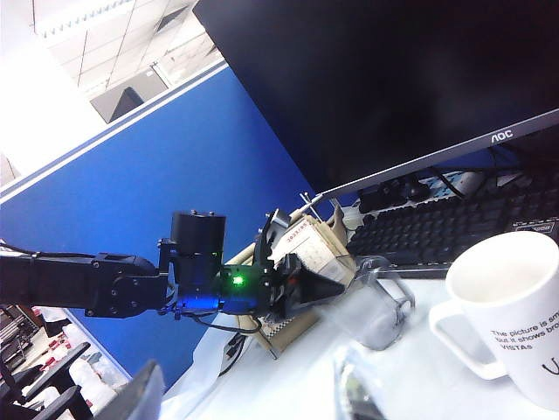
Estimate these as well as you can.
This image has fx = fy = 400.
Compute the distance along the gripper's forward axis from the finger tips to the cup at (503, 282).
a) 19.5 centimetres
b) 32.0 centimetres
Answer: a
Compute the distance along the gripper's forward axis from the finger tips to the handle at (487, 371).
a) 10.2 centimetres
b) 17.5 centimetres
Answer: b
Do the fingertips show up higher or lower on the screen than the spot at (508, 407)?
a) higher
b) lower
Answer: a
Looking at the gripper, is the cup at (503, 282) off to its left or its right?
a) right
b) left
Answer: a
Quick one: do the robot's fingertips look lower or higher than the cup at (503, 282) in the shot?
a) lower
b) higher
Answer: a
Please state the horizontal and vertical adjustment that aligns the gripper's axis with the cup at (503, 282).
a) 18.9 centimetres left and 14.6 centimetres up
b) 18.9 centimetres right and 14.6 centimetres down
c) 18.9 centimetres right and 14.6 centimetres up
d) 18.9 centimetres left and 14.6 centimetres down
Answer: b
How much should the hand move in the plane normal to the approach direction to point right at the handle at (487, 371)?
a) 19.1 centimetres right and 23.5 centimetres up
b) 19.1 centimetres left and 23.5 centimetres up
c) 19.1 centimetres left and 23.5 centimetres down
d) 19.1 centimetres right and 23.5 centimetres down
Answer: d
